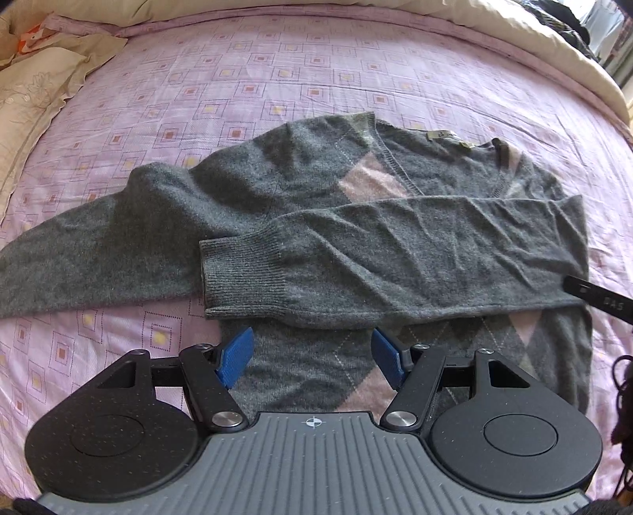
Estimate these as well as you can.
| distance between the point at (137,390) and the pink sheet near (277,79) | 37.2 centimeters |
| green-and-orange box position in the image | Not in this picture |
